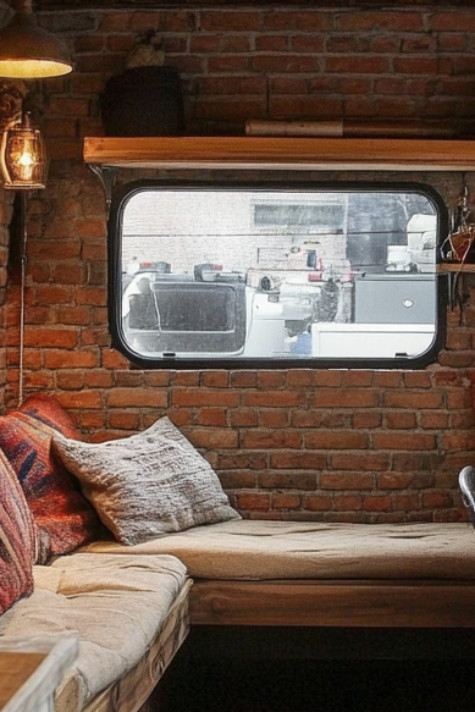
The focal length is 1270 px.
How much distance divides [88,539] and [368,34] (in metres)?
2.24

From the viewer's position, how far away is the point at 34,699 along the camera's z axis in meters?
1.60

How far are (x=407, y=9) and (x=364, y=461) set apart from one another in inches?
70.6

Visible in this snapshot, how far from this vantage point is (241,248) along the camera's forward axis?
512cm

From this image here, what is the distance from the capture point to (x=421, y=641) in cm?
446

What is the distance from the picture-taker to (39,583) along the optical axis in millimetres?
4054

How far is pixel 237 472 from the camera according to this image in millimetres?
5096

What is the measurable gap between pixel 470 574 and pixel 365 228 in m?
1.54

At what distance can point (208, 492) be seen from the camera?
16.0ft

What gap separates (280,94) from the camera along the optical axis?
200 inches

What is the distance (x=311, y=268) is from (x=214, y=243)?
0.40m

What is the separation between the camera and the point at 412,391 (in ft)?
16.5

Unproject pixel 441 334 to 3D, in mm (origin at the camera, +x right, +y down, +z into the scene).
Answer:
(814, -88, 5014)

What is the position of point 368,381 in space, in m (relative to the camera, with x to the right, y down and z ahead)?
(0.52, 0.10, 5.03)

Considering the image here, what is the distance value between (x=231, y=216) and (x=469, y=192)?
0.96 m

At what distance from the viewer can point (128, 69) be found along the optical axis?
4.96m

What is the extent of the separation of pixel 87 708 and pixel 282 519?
6.59 feet

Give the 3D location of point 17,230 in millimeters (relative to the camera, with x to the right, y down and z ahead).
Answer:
(-858, -493, 5100)
